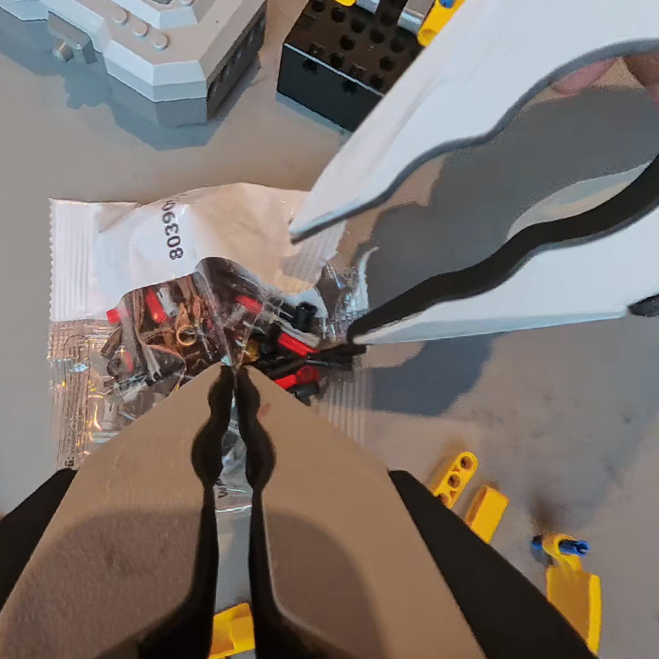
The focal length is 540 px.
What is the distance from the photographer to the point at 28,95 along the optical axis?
0.698ft

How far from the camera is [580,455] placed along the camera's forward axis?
0.21 m

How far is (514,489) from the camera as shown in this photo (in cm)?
20.5

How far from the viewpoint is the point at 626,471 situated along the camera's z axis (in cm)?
21.6

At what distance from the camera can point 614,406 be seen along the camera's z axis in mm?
223

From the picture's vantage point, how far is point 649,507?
0.21 m

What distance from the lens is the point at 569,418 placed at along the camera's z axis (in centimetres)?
21.8

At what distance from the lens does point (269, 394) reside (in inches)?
4.57

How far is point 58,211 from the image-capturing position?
0.20 metres
